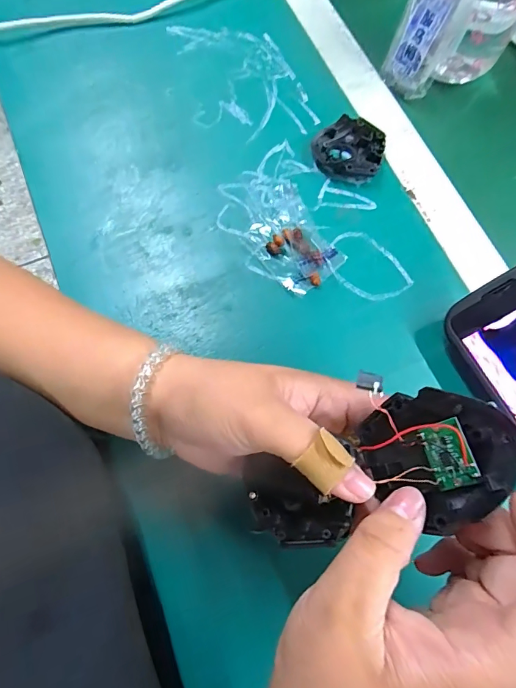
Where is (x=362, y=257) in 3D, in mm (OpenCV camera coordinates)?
(84, -70, 337)

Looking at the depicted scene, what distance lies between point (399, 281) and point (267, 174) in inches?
5.80

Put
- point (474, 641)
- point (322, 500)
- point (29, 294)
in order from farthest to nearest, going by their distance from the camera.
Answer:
point (29, 294) → point (322, 500) → point (474, 641)

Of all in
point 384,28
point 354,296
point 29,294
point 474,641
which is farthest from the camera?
point 384,28

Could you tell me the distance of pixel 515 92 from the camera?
41.4 cm

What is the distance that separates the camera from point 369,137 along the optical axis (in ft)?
1.19

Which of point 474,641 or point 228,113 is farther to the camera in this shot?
point 228,113

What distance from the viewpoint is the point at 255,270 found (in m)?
0.33

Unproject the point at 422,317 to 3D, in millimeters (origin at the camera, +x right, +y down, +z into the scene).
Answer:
(127, -21, 321)

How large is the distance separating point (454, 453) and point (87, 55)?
0.48 meters

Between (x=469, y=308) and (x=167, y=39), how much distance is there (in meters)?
0.38

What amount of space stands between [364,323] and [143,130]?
0.900 ft

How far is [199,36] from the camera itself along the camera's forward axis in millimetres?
406

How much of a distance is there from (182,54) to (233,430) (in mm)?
397

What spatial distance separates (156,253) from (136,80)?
0.20m

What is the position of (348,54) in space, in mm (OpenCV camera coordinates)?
(86, -279, 405)

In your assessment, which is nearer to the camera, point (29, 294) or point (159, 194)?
point (29, 294)

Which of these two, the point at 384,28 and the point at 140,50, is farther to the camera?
the point at 384,28

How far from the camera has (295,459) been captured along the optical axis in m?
0.16

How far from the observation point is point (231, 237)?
1.121 feet

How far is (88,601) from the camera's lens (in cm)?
19.1

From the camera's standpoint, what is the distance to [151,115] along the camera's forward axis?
391 millimetres

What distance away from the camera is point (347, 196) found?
354 mm
